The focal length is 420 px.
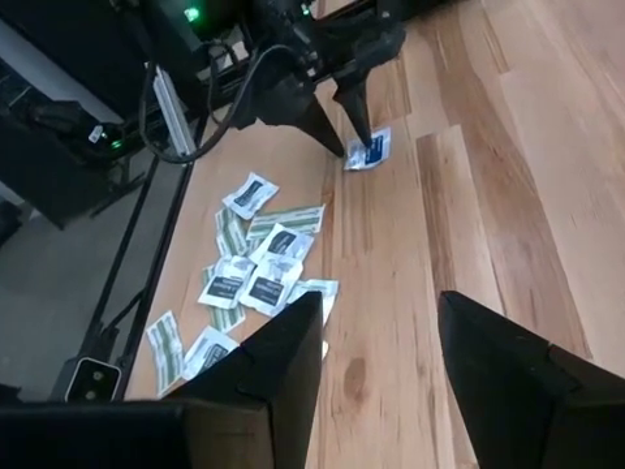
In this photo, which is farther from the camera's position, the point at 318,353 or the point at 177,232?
the point at 177,232

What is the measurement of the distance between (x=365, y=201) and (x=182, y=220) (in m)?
0.26

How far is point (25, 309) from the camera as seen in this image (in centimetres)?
258.3

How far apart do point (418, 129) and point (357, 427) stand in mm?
276

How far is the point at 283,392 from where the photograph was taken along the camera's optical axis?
0.215 feet

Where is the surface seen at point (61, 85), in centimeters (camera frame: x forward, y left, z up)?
(270.4, 153.7, 91.8)

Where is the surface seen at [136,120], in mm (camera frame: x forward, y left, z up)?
(759, 306, 199)

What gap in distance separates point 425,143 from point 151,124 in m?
0.51

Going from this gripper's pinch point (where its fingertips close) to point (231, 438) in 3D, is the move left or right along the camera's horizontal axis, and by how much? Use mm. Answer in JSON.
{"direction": "left", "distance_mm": 28}

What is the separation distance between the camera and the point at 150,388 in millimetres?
407

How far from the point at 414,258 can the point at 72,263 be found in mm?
2704

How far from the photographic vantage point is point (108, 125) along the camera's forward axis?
778 mm

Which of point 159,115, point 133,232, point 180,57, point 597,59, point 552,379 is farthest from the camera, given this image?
point 133,232

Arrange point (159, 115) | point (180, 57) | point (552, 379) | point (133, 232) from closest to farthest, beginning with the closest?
1. point (552, 379)
2. point (180, 57)
3. point (159, 115)
4. point (133, 232)

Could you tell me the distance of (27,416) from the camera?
0.04 meters

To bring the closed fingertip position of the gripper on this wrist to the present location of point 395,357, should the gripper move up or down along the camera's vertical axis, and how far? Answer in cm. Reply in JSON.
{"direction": "down", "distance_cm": 6.9}

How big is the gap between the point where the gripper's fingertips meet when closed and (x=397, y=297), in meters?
0.22

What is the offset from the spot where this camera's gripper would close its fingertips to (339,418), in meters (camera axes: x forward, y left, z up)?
(0.184, 0.000, -0.110)

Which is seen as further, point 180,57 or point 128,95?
point 128,95

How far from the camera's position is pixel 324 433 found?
292 mm

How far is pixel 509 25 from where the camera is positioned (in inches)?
16.60

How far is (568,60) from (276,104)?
0.26 metres

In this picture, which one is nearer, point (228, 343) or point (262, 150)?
point (228, 343)

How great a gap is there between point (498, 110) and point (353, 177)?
14.8 cm

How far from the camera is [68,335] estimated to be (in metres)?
2.17

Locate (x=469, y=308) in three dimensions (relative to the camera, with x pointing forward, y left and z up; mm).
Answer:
(90, -34, -16)

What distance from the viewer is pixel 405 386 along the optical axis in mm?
280
